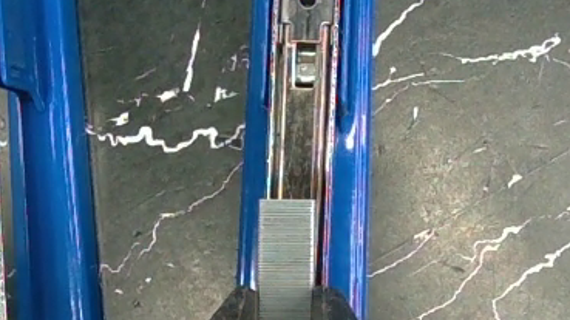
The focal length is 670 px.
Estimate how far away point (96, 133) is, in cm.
18.9
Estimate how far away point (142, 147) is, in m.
0.188
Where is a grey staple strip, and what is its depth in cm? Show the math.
Pixel: (285, 254)
Edge pixels: (257, 279), (314, 279)
Size in pixels = 314 - 257 = 57 px
True size ~ 1.3 cm
Depth = focal length * true size / size in pixels = 670 * 1.3 / 57 = 15.3 cm
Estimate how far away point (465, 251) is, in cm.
18.5
